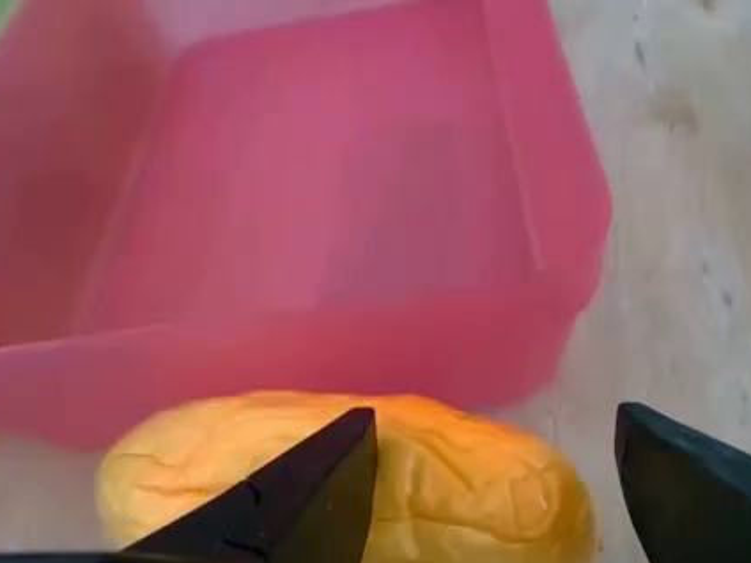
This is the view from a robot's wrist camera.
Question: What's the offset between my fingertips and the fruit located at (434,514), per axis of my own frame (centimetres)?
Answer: left: 1.1, down: 0.6, back: 1.9

